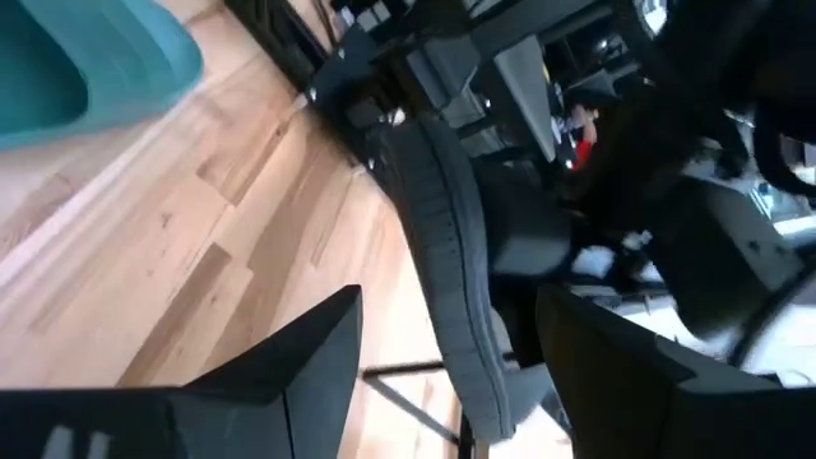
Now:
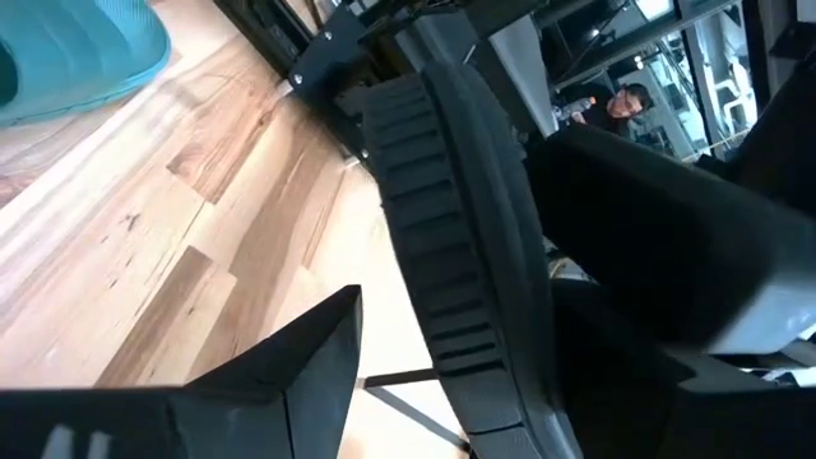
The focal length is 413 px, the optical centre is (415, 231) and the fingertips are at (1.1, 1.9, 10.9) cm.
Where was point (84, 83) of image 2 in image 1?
[135, 100]
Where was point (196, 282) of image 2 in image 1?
[218, 275]
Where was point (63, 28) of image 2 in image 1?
[123, 56]
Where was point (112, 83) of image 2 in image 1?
[156, 99]
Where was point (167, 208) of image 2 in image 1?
[195, 209]
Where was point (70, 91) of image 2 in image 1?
[124, 107]
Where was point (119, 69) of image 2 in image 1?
[162, 87]
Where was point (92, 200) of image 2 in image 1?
[134, 201]
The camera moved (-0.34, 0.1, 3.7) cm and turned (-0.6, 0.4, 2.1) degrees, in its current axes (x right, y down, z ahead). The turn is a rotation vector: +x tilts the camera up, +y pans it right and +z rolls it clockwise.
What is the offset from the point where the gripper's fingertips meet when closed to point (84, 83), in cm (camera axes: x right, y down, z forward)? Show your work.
Same point in image 1: (135, 100)
Lens distortion: small
Corrected for the turn = (135, 100) rotated by (0.6, -0.4, -2.1) degrees = (125, 105)
Shift in x = 125 - 84 = 41 px
Pixels from centre = 125 - 415 = -290 px
Depth = (focal length × move right - pixels from centre × move ahead) / shift = (413 × (-0.34) - (-290) × 3.7) / 41 = (-140.42 - (-1073)) / 41 = 932.58 / 41 = 22.7 cm
Right of the camera ≈ -18.4 cm
Down from the camera ≈ -8.2 cm
From the fingertips = (right, down, depth) - fingertips = (-18.4, -8.2, 22.7) - (1.1, 1.9, 10.9) = (-19.5, -10.1, 11.8) cm
Would closing now pinch that exact spot? no
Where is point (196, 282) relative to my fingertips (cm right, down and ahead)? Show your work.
Same point in image 1: (218, 275)
Lens distortion: small
Corrected for the turn = (218, 275) rotated by (0.6, -0.4, -2.1) degrees = (216, 278)
Shift in x = 216 - 196 = 20 px
Pixels from centre = 216 - 415 = -199 px
Depth = (focal length × move right - pixels from centre × move ahead) / shift = (413 × (-0.34) - (-199) × 3.7) / 20 = (-140.42 - (-736.3)) / 20 = 595.88 / 20 = 29.8 cm
Right of the camera = (x - centre x) × depth / focal length = (196 - 415) × 29.8 / 413 = -15.8 cm
Down from the camera = (y - centre y) × depth / focal length = (282 - 231) × 29.8 / 413 = 3.7 cm
From the fingertips = (right, down, depth) - fingertips = (-15.8, 3.7, 29.8) - (1.1, 1.9, 10.9) = (-16.9, 1.8, 18.9) cm
Would closing now pinch that exact spot? no
